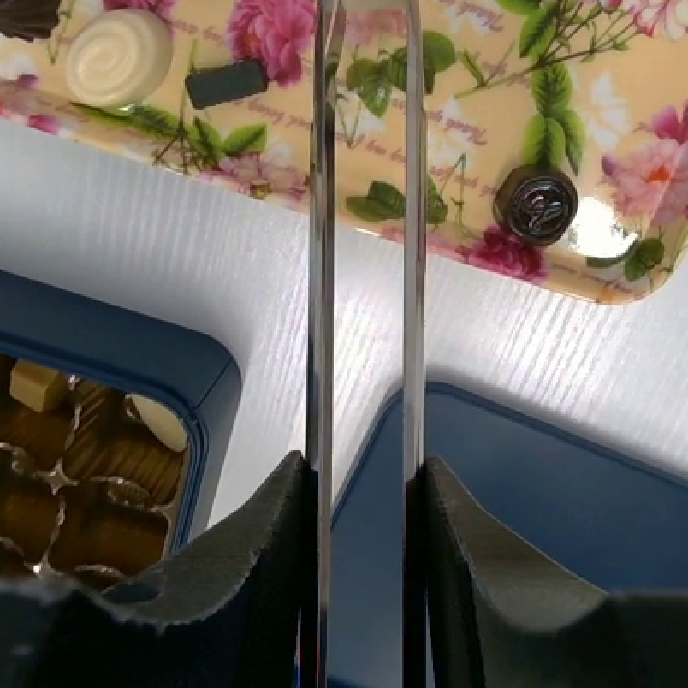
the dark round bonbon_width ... 3cm.
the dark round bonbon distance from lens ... 23cm.
